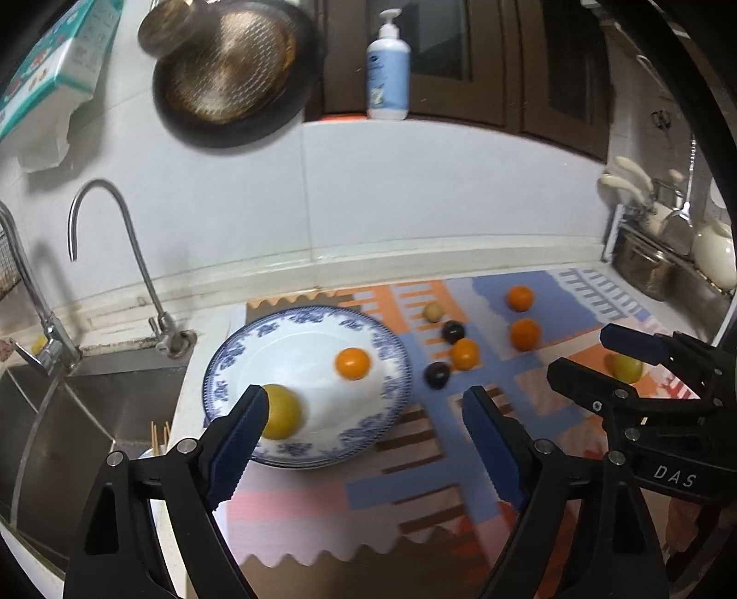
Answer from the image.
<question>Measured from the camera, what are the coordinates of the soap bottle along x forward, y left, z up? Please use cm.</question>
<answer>(27.8, -3.1, 33.0)</answer>
